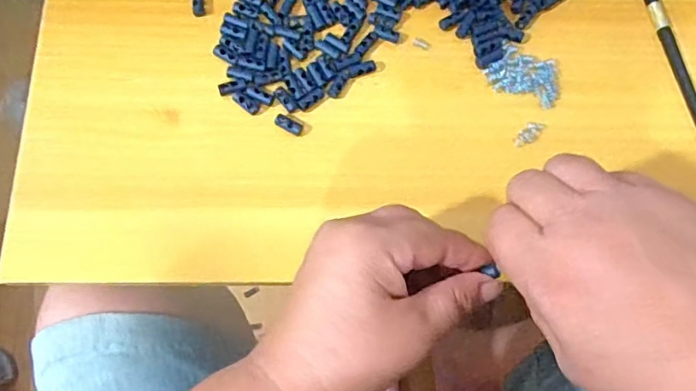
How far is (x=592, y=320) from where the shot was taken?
0.195 m

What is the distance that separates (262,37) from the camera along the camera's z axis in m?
0.362

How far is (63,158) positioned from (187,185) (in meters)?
0.079

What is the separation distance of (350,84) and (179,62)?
114mm

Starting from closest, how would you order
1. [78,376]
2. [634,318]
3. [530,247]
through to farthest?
[634,318], [530,247], [78,376]

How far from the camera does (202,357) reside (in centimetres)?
34.8

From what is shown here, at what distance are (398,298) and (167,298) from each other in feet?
0.591

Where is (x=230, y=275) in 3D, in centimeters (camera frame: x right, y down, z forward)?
(-7.0, 4.8, 32.3)

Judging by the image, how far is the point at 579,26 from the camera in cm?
38.3

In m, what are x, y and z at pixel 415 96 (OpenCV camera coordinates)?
(0.044, -0.066, 0.364)

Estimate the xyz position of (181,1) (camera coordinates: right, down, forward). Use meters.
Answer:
(-0.114, -0.132, 0.370)

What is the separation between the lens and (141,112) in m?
0.350

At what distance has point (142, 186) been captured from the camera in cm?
34.0

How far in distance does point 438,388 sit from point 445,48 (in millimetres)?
540

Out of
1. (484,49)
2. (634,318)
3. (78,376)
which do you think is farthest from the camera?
(484,49)

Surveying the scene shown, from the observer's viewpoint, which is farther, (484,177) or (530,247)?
(484,177)

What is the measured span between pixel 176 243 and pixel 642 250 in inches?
9.82

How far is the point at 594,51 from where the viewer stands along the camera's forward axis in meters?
0.378

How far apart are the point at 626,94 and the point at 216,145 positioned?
0.273m

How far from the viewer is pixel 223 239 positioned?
331 mm

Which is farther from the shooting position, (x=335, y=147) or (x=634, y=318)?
(x=335, y=147)

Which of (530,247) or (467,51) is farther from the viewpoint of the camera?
(467,51)

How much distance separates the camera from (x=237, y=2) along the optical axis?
0.369 metres
